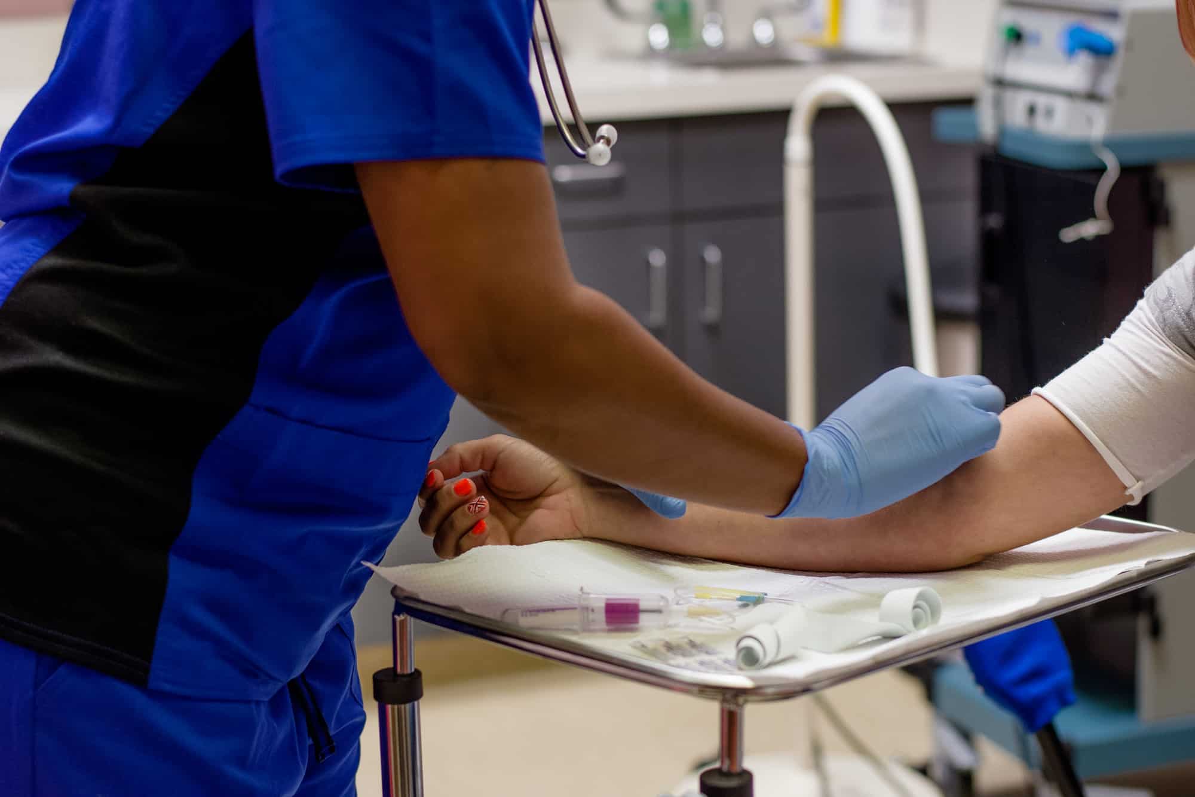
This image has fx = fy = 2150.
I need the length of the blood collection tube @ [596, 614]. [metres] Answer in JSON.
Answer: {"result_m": 0.10}
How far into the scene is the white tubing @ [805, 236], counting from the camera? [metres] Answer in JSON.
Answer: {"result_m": 2.03}
